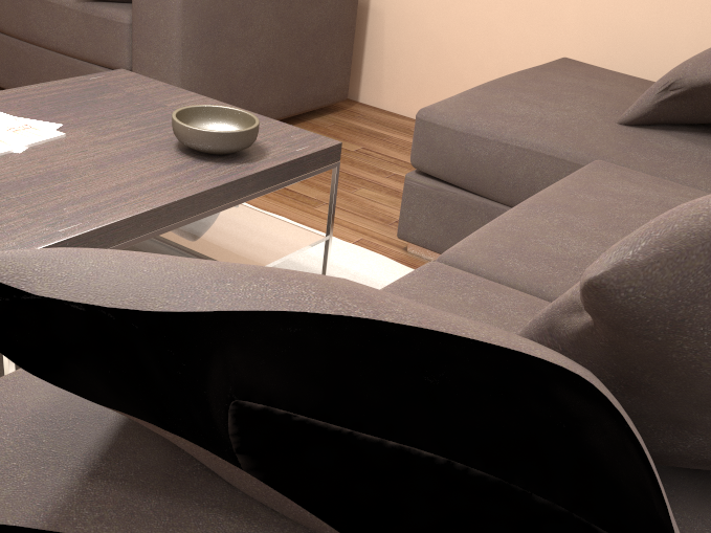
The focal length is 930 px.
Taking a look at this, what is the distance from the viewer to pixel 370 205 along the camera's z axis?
3711 mm

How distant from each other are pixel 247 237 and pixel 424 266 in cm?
83

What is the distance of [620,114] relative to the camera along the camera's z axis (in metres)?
3.12

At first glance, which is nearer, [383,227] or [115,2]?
[383,227]

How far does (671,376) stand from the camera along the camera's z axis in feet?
3.36

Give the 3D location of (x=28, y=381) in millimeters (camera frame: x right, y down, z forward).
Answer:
(-376, 133, 1087)

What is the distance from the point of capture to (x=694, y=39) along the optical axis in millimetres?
3937

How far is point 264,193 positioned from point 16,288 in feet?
4.71

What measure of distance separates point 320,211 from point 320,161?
1053mm

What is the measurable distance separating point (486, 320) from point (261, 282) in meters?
0.87

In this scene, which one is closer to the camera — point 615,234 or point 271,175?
point 615,234

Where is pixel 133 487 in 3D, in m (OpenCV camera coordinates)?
(-0.22, 0.22, 0.94)

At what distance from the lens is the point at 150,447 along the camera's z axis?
999 mm

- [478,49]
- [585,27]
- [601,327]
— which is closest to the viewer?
[601,327]

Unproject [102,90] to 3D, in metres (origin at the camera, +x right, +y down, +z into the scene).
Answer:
(-0.74, -0.51, 2.78)

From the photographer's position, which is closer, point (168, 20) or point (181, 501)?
point (181, 501)

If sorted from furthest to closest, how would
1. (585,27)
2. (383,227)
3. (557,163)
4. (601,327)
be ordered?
(585,27) → (383,227) → (557,163) → (601,327)

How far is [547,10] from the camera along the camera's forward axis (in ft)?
14.0

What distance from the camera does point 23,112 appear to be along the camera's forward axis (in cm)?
252

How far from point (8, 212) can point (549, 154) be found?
1.63 meters

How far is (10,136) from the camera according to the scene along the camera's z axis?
7.65ft

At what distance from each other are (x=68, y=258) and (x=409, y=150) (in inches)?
139

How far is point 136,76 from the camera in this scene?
2947 millimetres
